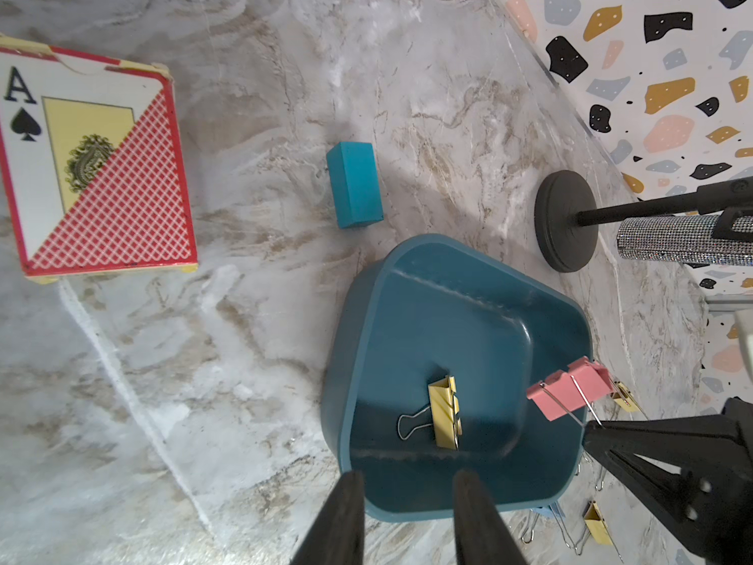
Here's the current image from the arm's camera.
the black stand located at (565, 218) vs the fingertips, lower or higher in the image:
higher
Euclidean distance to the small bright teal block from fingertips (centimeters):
18
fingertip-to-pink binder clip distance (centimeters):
15
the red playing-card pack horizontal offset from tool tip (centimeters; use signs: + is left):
15
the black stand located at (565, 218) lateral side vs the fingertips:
right
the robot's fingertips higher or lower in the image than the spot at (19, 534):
higher
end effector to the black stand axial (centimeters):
32
